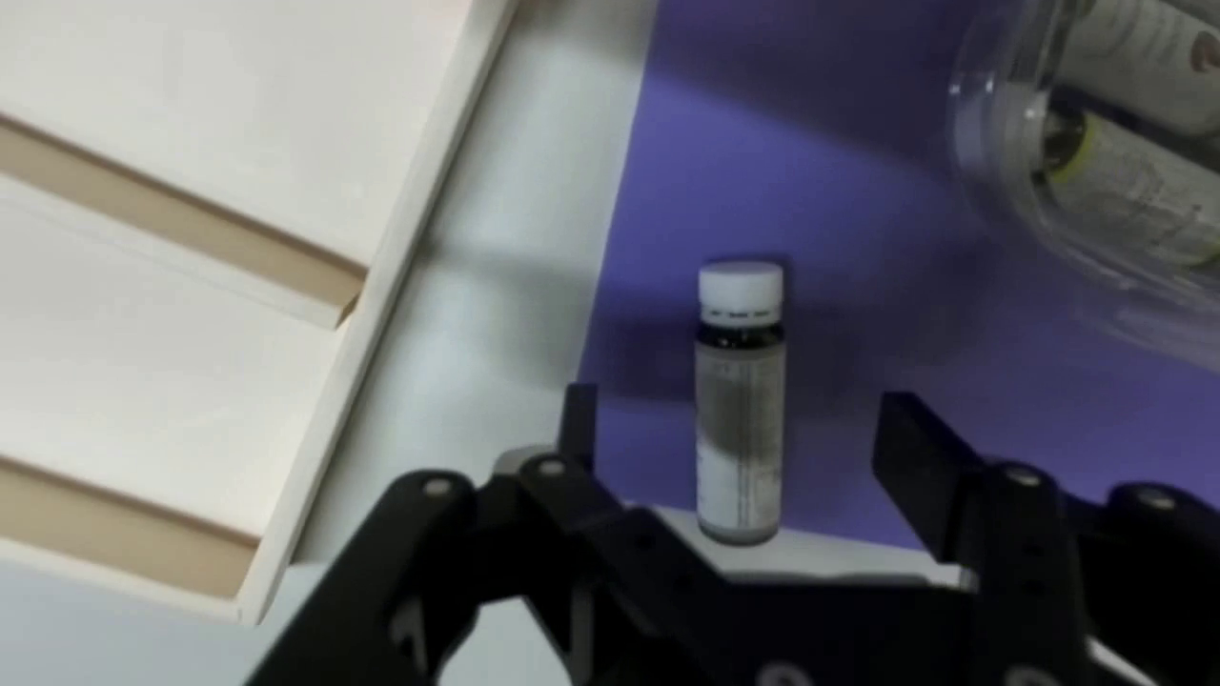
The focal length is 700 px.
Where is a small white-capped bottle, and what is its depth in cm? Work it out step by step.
Location: (741, 420)
Opposite edges: (740, 261), (740, 544)
Span in the image = 544 - 261 = 283 px
True span ~ 8.4 cm
Distance from the camera = focal length * true span / span in the image = 700 * 8.4 / 283 = 20.8 cm
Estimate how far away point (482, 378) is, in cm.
20.5
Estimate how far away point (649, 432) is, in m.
0.215
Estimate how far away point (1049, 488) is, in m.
0.119
